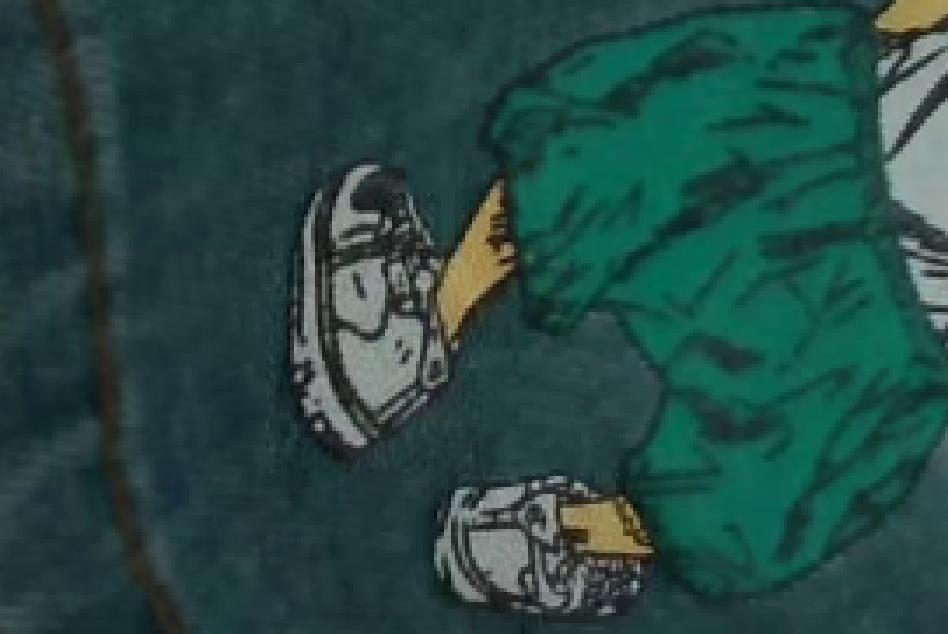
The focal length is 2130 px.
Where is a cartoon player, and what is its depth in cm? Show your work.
Position in the image: (848, 215)
Edges: (716, 11), (939, 436)
Apparent size = sqrt((939 - 716)^2 + (436 - 11)^2) = 480 px
True size: about 5.5 cm
Distance = focal length * true size / apparent size = 2130 * 5.5 / 480 = 24.4 cm
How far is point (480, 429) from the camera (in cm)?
20.3
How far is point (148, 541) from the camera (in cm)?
18.1
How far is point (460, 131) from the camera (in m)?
0.20
